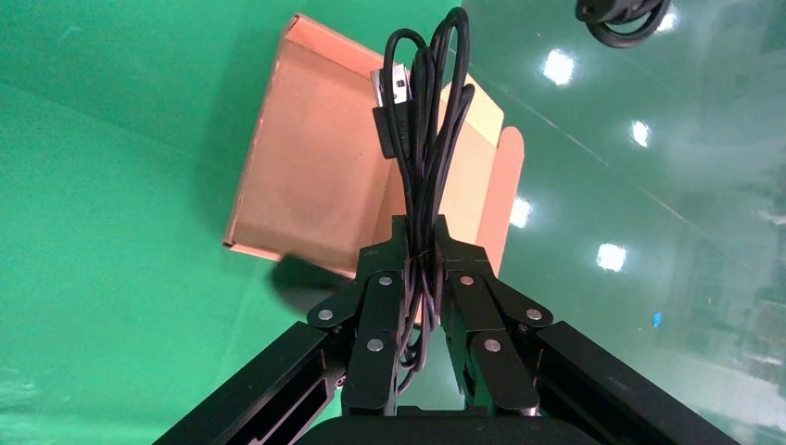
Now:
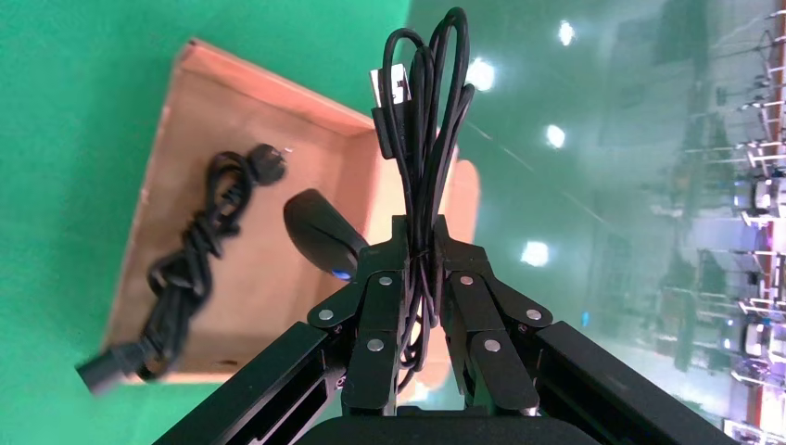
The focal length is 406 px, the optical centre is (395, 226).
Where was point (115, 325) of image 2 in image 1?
[232, 232]
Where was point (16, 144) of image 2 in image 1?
[178, 92]
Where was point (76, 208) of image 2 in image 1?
[212, 141]
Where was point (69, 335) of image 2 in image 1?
[203, 233]
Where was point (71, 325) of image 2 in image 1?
[204, 227]
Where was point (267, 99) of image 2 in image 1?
[350, 67]
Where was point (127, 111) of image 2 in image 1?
[248, 72]
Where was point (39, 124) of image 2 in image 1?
[192, 79]
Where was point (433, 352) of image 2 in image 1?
hidden
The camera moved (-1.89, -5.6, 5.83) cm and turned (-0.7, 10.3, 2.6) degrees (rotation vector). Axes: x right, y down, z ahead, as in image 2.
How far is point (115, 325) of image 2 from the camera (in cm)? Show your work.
Same point in image 1: (232, 232)
Lens distortion: small
Without the rotation = (232, 232) rotated by (0.7, -10.3, -2.6) degrees = (140, 237)
Disparity in y = 237 - 325 = -88 px
Pixels from centre = 237 - 226 = 11 px
Depth = (focal length * move down - pixels from centre * move ahead) / disparity = (406 * (-5.6) - 11 * 5.83) / (-88) = (-2273.6 - 64.13) / (-88) = -2337.73 / (-88) = 26.6 cm
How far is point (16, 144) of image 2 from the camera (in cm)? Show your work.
Same point in image 1: (178, 92)
Lens distortion: small
Without the rotation = (178, 92) rotated by (0.7, -10.3, -2.6) degrees = (64, 82)
Disparity in y = 82 - 144 = -62 px
Pixels from centre = 82 - 226 = -144 px
Depth = (focal length * move down - pixels from centre * move ahead) / disparity = (406 * (-5.6) - (-144) * 5.83) / (-62) = (-2273.6 - (-839.52)) / (-62) = -1434.08 / (-62) = 23.1 cm
